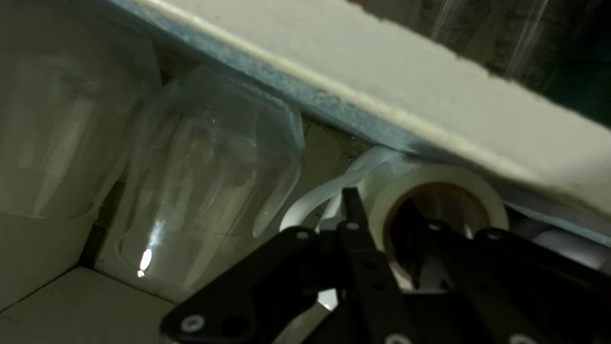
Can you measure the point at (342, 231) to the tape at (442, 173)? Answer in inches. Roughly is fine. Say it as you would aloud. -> Two inches.
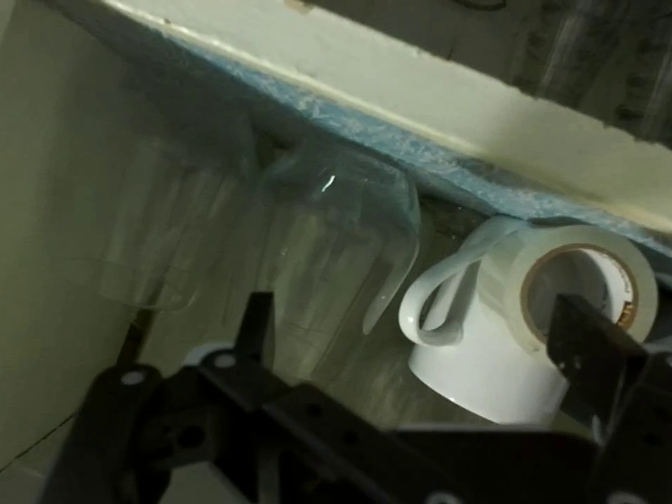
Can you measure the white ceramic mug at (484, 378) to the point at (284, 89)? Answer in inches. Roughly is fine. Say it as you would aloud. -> Seven inches.
